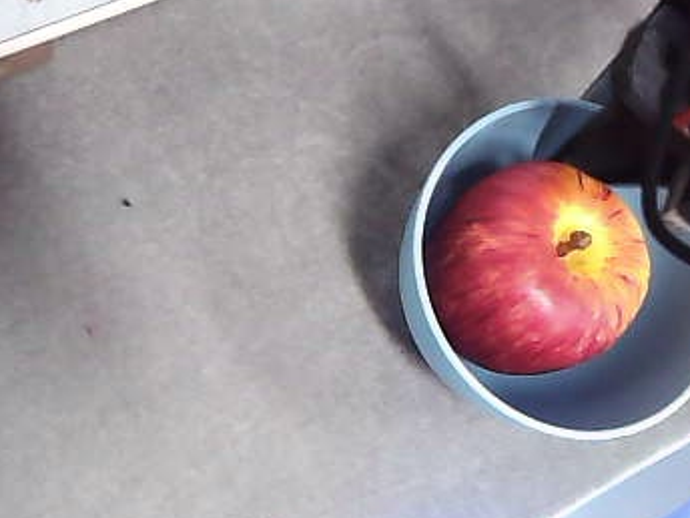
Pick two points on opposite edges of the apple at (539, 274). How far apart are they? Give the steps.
Physical span ≈ 7.2 cm
Edge pixels: (498, 171), (576, 364)
Span in pixels = √((576 - 498)² + (364 - 171)²) = 208 px
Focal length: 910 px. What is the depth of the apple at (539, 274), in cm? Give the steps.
Distance from the camera = focal length · physical span / span in pixels = 910 · 7.2 / 208 = 31.5 cm
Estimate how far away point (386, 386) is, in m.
0.349
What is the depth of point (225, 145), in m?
0.348
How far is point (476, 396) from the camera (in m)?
0.301
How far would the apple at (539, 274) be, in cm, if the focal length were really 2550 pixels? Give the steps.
Distance from the camera = focal length · physical span / span in pixels = 2550 · 7.2 / 208 = 88.3 cm
